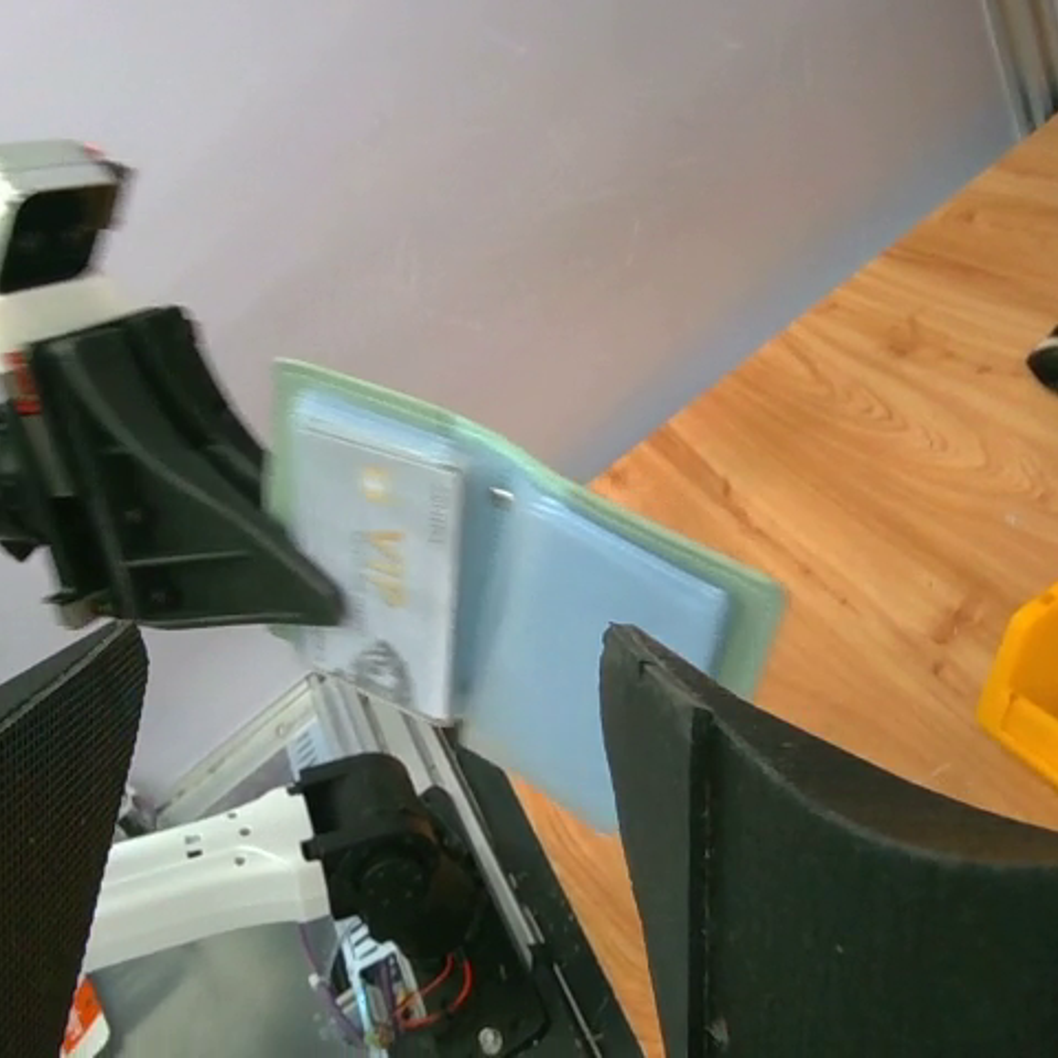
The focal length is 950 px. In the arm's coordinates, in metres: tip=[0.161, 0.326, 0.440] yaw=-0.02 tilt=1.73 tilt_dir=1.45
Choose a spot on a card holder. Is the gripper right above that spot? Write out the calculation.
Card holder: pixel (571, 567)
Spot straight below the gripper: below the image
Error right in the image ~ 0.011 m
Error up in the image ~ 0.076 m
Image right, in the arm's axes = (cos(yaw), sin(yaw)) = (cos(-0.02), sin(-0.02)) = (1.000, -0.020)
Image up, in the arm's axes = (-sin(yaw), cos(yaw)) = (0.020, 1.000)
Move = error right * image right + error up * image up = 0.011 * (1.000, -0.020) + 0.076 * (0.020, 1.000) = (0.013, 0.076) m
Goal = tip + move = (0.161, 0.326) + (0.013, 0.076) = (0.174, 0.402) m
Distance to move = sqrt(0.013**2 + 0.076**2) = 0.077 m
Lined up (within 0.02 m)? 0.077 >= 0.02, so no
